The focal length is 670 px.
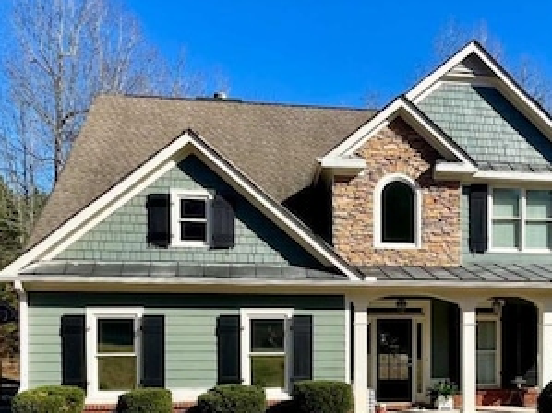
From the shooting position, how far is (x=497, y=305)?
15.5m

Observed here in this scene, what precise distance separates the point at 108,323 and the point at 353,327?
4836mm

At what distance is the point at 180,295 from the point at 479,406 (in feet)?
24.0

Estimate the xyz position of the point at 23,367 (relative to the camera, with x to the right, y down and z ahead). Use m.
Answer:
(-4.61, 3.02, 13.54)

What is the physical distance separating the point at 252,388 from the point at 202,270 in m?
2.53

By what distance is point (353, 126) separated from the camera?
19717 mm

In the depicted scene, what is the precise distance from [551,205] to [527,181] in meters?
0.94

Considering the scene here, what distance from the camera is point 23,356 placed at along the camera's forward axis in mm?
13539

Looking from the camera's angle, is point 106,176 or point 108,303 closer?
point 108,303

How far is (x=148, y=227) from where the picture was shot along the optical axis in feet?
47.0

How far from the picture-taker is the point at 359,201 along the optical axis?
49.4 feet

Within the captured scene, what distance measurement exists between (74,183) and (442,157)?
27.8ft

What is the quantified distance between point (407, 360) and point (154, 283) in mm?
6198

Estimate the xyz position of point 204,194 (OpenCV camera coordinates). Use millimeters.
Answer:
(-1412, -239, 14346)

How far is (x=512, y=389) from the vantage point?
15.2 metres

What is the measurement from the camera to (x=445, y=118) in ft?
52.9

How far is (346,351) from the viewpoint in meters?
13.8

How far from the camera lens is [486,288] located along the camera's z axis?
44.4ft

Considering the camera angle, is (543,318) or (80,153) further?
(80,153)

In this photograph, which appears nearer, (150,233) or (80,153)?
(150,233)

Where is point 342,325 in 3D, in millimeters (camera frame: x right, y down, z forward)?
(1382, 2456, 13845)
